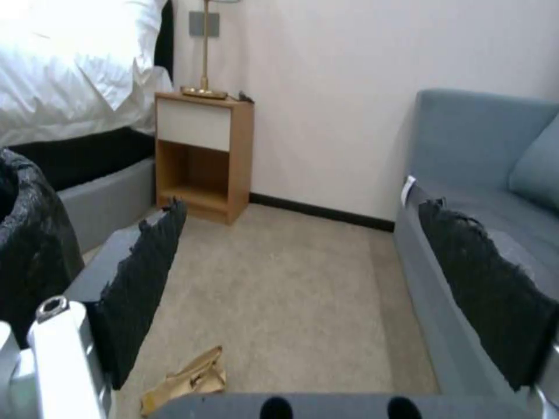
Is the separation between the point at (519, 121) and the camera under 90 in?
Yes
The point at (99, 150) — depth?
Approximately 1107 mm
